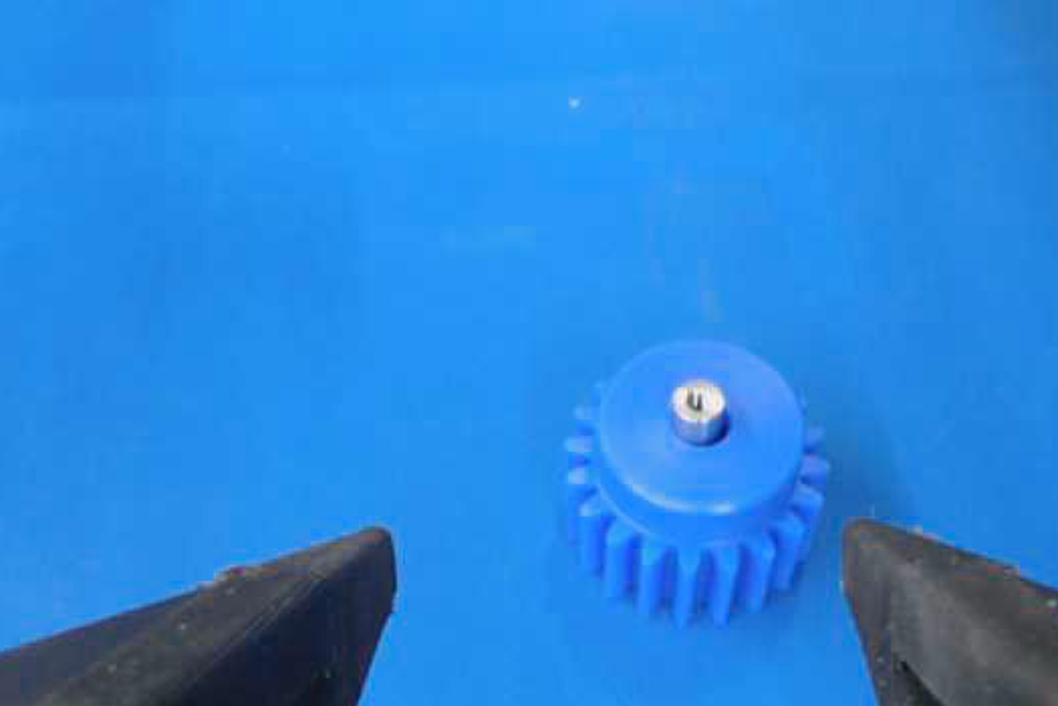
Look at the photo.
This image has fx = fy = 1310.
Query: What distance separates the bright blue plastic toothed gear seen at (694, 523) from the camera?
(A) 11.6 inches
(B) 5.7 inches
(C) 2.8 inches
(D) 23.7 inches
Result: A
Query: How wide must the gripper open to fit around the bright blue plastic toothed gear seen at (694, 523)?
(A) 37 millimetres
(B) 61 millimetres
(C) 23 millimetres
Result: B
